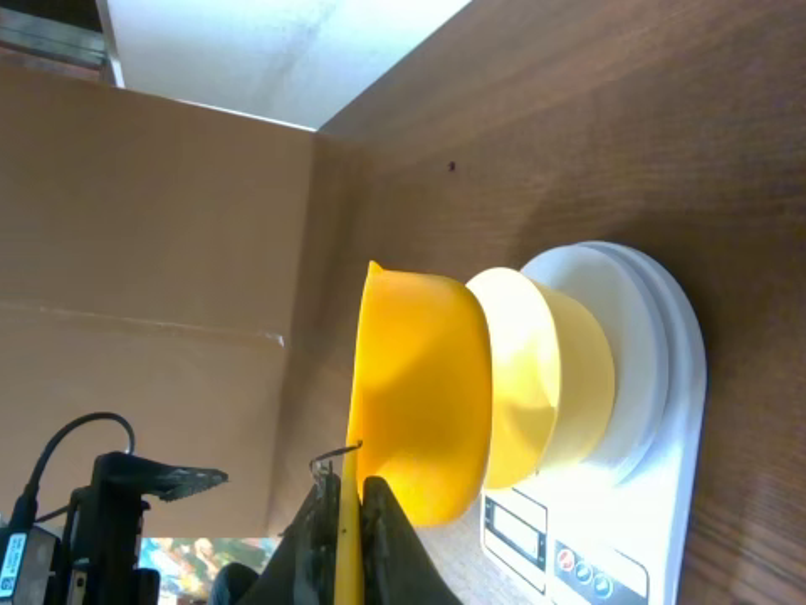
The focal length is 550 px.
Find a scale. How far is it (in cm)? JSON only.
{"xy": [585, 528], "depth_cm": 30.0}
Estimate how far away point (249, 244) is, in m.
1.055
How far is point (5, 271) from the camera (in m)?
0.942
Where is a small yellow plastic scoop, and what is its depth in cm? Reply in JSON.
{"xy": [420, 389], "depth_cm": 11.9}
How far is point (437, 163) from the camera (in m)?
0.574
